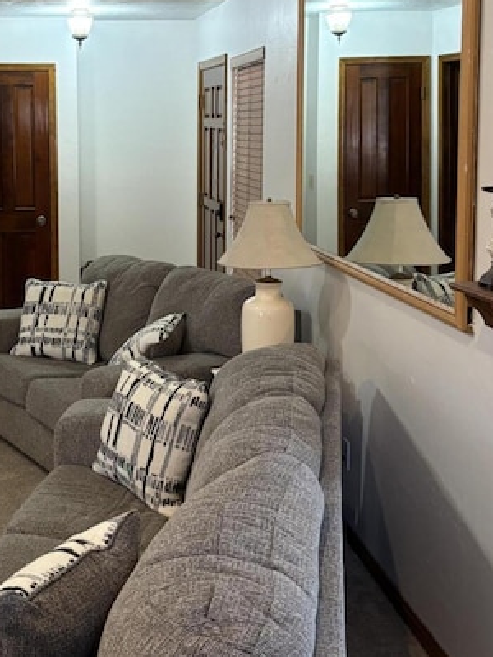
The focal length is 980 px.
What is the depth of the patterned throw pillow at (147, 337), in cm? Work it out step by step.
Endpoints: (109, 361), (183, 331)
Physical size ≈ 30.5 cm
Apparent size = sqrt((183 - 109)^2 + (361 - 331)^2) = 80 px
Distance = focal length * physical size / apparent size = 980 * 30.5 / 80 = 373.6 cm
